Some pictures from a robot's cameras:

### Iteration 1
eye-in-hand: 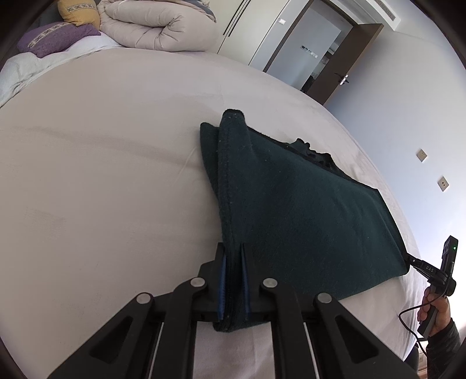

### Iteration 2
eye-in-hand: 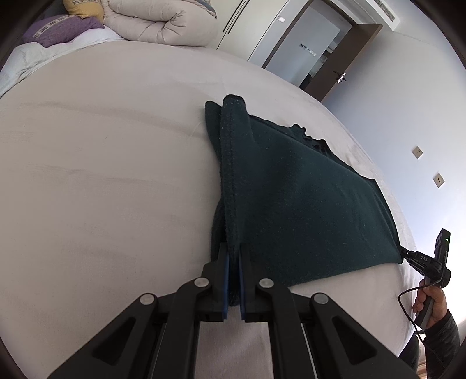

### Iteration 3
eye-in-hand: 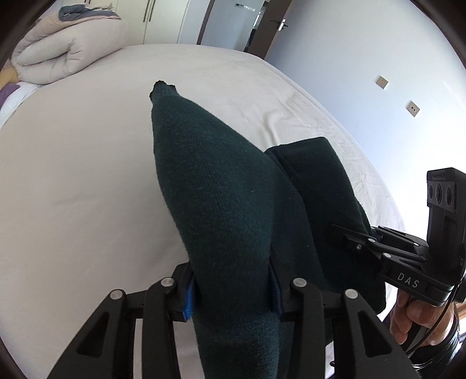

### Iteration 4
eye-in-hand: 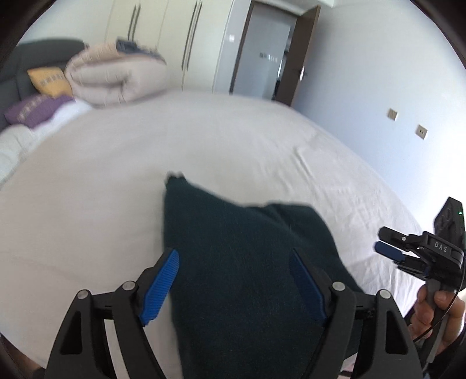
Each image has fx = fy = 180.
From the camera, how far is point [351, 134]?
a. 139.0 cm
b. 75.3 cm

a

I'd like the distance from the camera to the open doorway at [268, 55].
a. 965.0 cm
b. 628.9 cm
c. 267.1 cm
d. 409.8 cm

c

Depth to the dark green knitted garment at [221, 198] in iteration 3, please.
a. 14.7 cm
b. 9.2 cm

b

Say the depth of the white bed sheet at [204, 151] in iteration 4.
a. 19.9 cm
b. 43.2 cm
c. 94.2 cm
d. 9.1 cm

b

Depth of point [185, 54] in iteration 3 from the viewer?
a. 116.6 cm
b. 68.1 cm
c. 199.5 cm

b

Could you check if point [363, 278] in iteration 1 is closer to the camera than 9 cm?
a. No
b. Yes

a

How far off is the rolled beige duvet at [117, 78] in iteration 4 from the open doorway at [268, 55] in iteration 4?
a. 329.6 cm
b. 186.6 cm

a

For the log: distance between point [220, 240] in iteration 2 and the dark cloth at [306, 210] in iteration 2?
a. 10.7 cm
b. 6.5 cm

a

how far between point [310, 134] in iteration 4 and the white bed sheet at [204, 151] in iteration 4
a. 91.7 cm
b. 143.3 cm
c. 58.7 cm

c

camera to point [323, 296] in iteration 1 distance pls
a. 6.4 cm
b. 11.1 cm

a

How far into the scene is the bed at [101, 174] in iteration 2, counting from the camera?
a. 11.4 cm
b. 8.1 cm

a

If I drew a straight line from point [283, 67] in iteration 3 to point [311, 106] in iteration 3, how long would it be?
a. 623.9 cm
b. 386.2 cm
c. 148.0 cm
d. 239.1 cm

c

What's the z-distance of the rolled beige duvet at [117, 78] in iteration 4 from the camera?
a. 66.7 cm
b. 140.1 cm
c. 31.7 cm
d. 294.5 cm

a

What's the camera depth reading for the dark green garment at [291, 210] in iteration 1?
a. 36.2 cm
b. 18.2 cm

b

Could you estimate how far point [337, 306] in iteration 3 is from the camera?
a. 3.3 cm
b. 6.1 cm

b

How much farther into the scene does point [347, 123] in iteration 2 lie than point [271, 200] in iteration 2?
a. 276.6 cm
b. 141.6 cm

b

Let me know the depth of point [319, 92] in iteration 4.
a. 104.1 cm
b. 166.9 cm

b

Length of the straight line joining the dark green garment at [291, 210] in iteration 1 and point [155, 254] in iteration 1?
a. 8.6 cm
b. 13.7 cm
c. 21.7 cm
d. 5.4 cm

b

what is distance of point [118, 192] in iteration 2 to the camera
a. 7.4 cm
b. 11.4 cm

b

